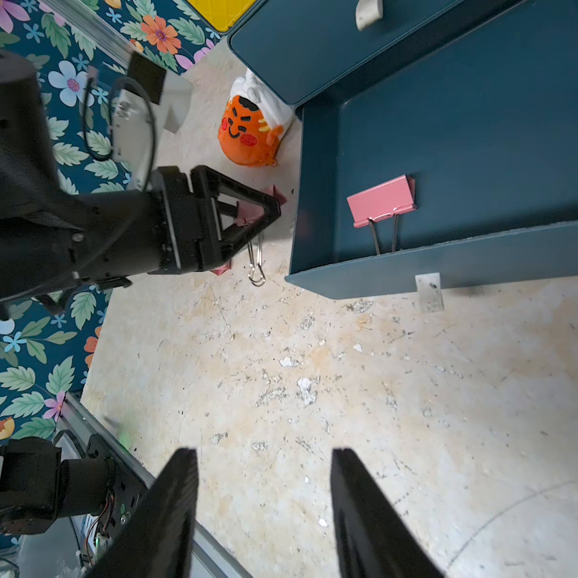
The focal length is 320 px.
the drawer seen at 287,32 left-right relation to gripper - Right
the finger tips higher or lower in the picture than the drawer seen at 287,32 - Lower
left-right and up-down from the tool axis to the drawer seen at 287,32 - Right 0.02 metres, up 0.13 metres
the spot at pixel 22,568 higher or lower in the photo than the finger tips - Lower
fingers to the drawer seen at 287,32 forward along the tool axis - 0.20 metres
